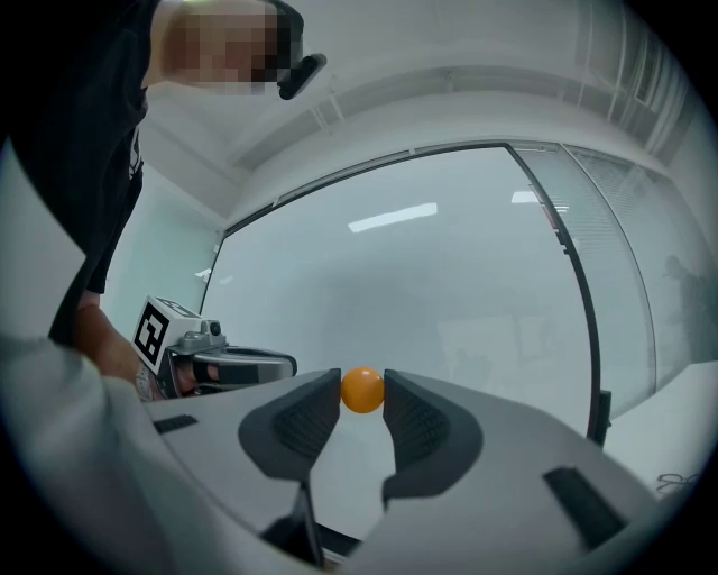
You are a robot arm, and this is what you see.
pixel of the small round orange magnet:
(362, 389)
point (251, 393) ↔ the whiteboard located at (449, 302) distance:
26.4 cm
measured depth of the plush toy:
plush toy not visible
